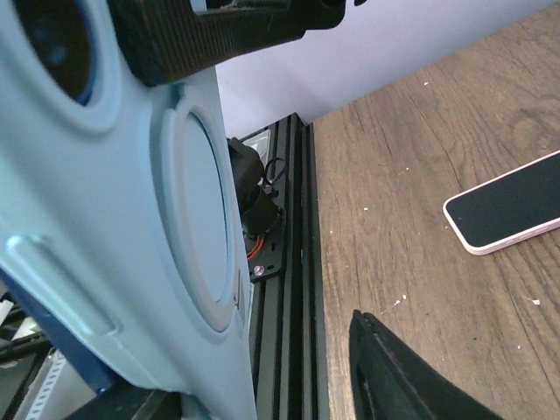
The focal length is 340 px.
Estimate the distance from the camera to the point at [492, 403]. A rough figure will do.
roughly 26 cm

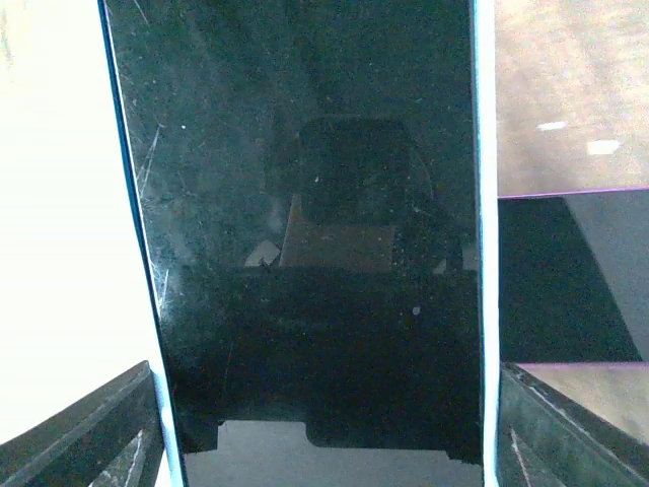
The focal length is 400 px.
Estimate the distance from the camera to the point at [517, 388]. A rough figure will do.
roughly 7 cm

